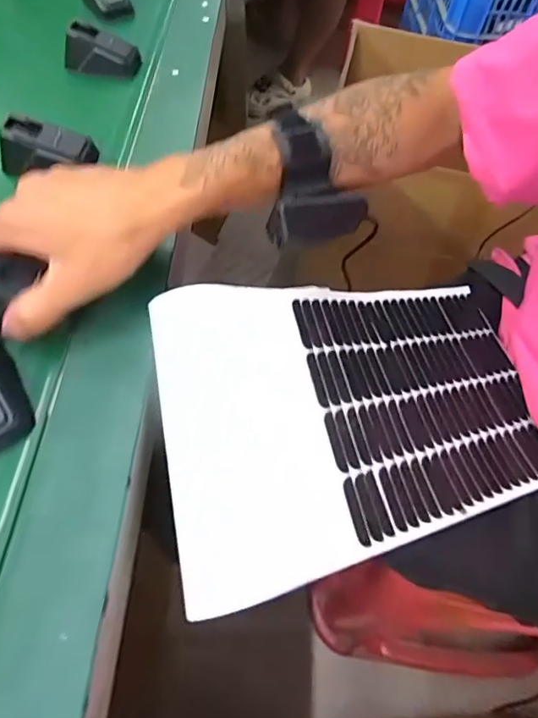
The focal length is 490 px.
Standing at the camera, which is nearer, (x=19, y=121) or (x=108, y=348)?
(x=108, y=348)

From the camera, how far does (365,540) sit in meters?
0.312

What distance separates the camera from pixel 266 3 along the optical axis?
4.577 feet

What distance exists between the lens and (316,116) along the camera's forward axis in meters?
0.307

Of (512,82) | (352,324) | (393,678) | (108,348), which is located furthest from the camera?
(393,678)

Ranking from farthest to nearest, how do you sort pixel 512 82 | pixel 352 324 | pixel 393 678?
pixel 393 678
pixel 352 324
pixel 512 82

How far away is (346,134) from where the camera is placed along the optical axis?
0.307 metres

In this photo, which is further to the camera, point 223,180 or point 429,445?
point 429,445

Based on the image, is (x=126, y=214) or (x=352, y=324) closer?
(x=126, y=214)

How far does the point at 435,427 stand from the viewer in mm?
363

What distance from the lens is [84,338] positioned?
0.337 metres

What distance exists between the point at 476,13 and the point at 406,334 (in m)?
0.676

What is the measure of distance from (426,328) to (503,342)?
8.9 centimetres

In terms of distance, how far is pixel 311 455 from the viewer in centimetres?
32.6

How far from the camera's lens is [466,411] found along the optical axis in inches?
14.90

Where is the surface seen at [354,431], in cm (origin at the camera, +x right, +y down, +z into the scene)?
(5.8, 4.0, 33.6)

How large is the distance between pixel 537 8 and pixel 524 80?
2.255 ft

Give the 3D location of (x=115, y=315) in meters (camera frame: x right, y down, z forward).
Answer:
(-0.099, -0.035, 0.337)

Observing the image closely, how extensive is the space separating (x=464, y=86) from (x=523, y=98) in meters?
0.046

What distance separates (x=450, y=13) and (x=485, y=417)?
74.8 cm

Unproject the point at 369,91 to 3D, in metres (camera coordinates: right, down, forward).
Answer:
(0.071, -0.189, 0.304)

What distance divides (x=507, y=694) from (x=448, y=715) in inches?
4.02

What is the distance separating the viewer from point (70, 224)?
0.932 feet
